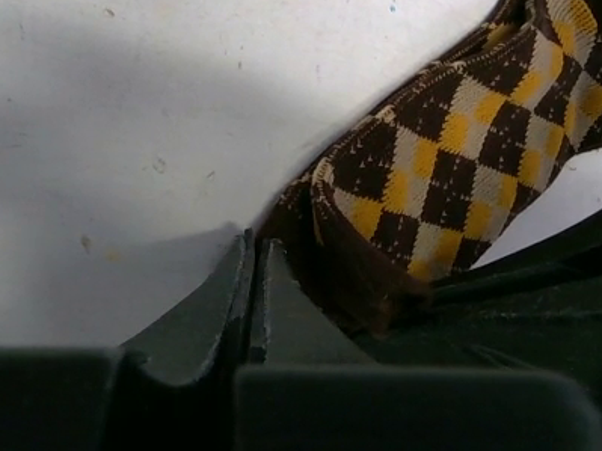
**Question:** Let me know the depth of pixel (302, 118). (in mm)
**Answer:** About 160 millimetres

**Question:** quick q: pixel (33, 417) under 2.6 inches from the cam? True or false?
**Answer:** True

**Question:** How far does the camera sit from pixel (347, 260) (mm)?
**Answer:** About 160 millimetres

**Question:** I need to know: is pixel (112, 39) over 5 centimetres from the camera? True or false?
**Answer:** True

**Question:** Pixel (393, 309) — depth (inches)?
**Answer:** About 6.7 inches

